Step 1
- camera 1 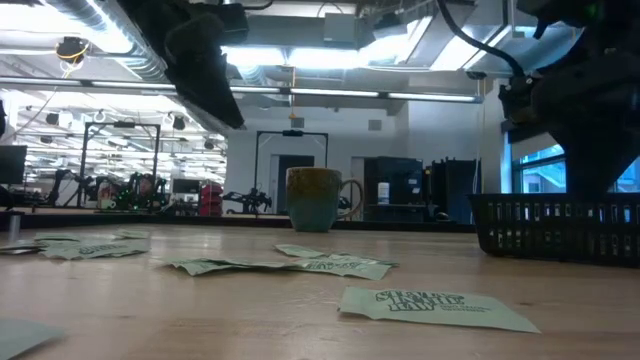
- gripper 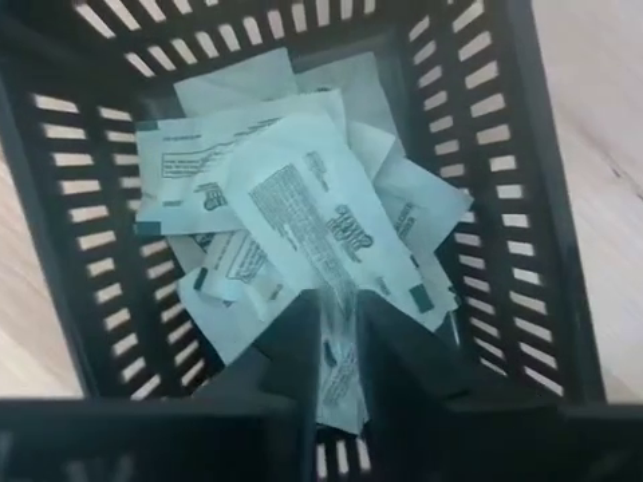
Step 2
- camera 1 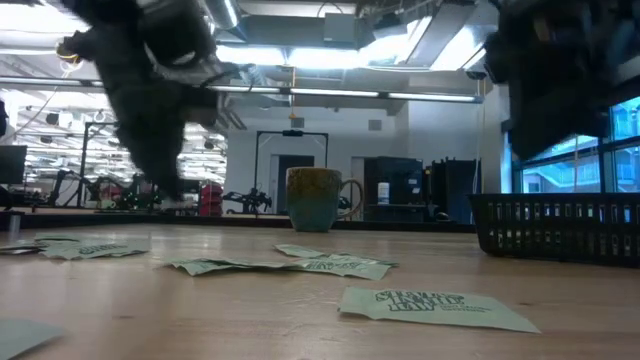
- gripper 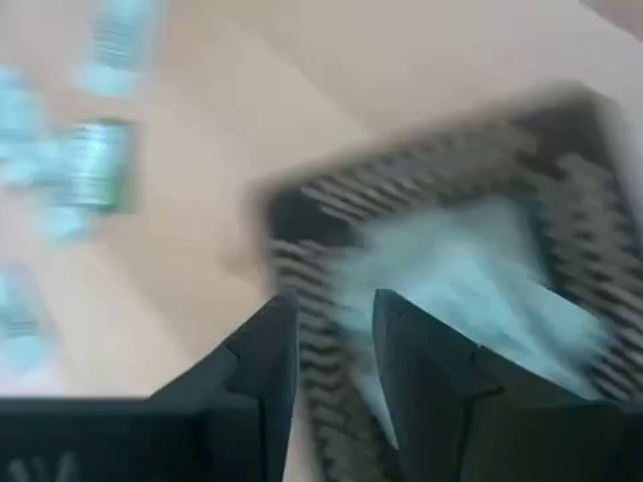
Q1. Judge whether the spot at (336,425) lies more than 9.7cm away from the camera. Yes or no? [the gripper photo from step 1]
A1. yes

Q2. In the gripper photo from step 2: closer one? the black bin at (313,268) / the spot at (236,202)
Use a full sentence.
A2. Of the two, the black bin at (313,268) and the spot at (236,202), the one nearest the camera is the black bin at (313,268).

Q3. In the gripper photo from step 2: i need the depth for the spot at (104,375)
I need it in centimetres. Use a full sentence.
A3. From the look of it, the spot at (104,375) is 23cm from the camera.

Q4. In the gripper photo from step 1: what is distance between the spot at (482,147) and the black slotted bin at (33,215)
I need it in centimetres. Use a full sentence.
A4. The spot at (482,147) and the black slotted bin at (33,215) are 11cm apart.

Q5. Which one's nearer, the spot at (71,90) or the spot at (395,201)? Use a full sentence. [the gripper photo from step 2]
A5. Depth-wise, of the spot at (71,90) and the spot at (395,201), the nearer is the spot at (395,201).

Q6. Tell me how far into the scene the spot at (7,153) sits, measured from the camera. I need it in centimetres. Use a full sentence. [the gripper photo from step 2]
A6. The spot at (7,153) appears at a camera distance of 26cm.

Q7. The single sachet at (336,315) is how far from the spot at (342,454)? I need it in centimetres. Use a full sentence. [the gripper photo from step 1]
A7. The 3D distance between the spot at (342,454) and the single sachet at (336,315) comes to 6cm.

